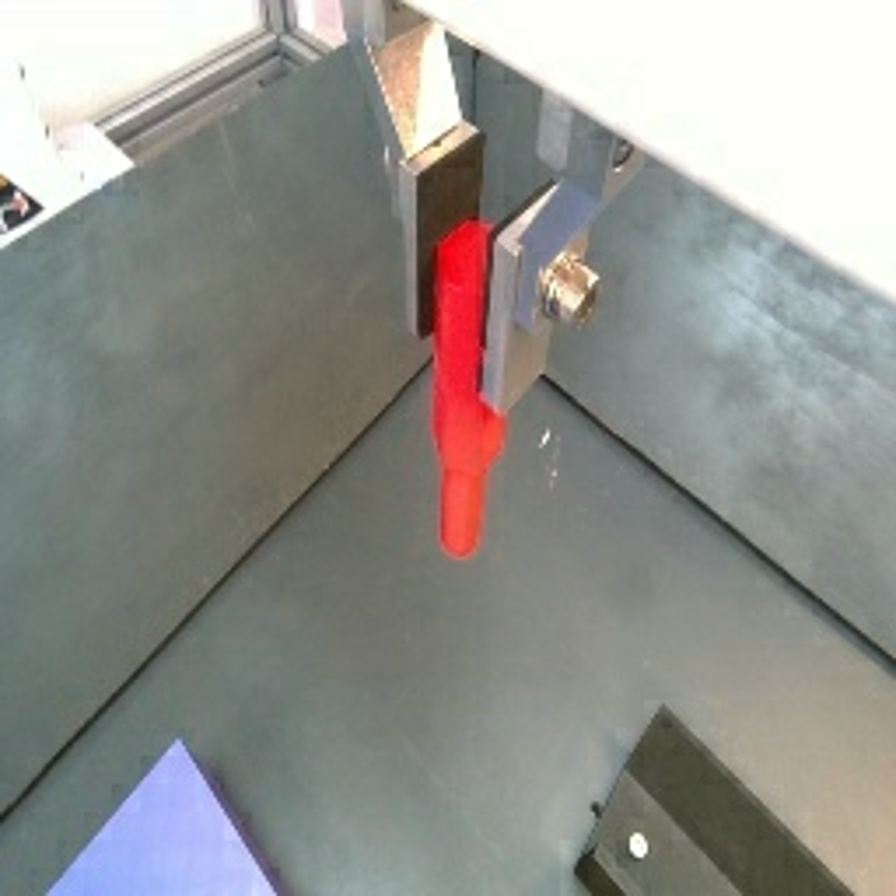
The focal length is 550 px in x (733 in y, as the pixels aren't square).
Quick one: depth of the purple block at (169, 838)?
28.0 centimetres
